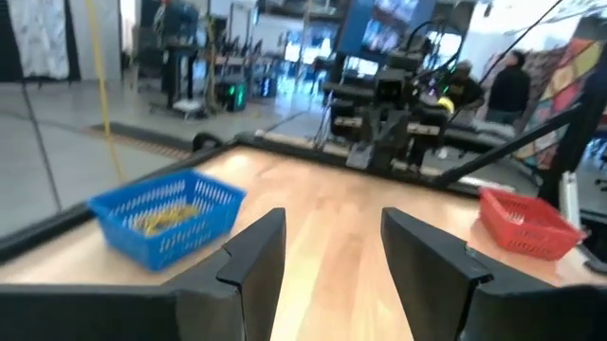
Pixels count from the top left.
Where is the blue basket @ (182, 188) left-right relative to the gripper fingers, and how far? left 19 centimetres
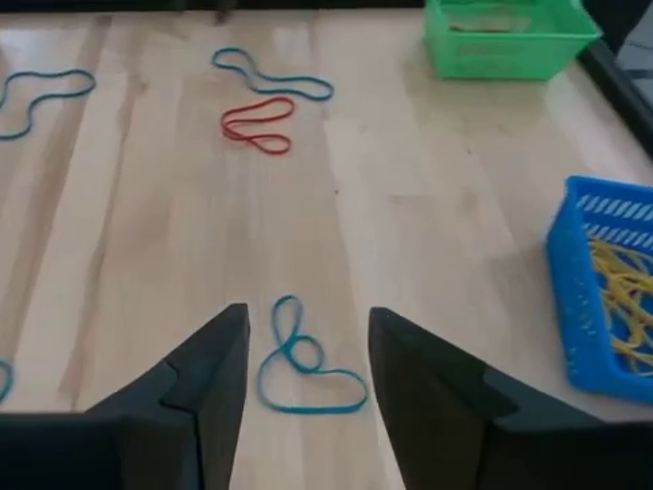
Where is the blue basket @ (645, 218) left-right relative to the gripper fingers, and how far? right 27 centimetres
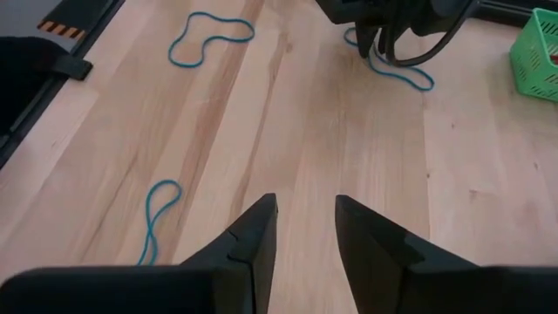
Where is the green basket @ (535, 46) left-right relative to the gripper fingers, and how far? right 32 centimetres
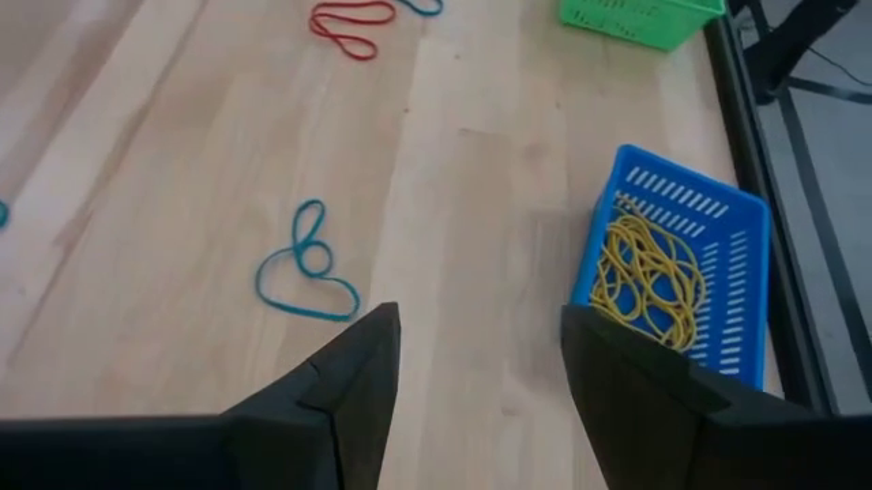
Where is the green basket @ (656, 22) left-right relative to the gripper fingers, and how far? right 20 centimetres
